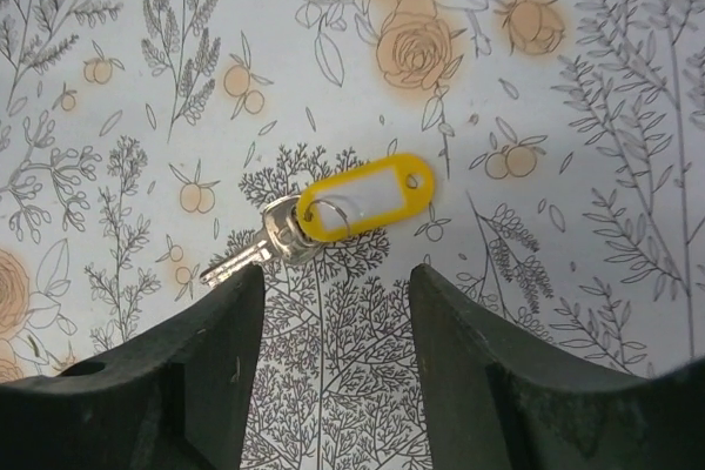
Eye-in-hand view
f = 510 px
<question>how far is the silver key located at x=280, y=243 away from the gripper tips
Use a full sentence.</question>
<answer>The silver key located at x=280, y=243 sits 1.7in from the gripper's fingertips.</answer>
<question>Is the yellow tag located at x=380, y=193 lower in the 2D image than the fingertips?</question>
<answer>No.</answer>
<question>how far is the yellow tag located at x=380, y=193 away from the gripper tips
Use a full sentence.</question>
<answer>The yellow tag located at x=380, y=193 sits 1.6in from the gripper's fingertips.</answer>
